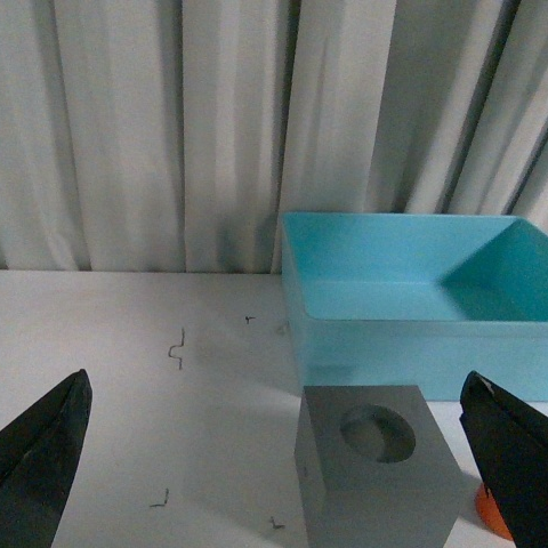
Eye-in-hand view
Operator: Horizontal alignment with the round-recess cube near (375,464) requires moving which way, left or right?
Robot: Right for the round-recess cube near (375,464).
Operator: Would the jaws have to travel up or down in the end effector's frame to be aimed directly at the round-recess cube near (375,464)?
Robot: It's down.
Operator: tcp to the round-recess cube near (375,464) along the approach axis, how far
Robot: The round-recess cube near (375,464): 11.4 cm.
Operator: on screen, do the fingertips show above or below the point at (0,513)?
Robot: The fingertips appear above the point at (0,513) in the shot.
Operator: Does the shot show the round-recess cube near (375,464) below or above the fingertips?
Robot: The round-recess cube near (375,464) appears below the fingertips in the shot.
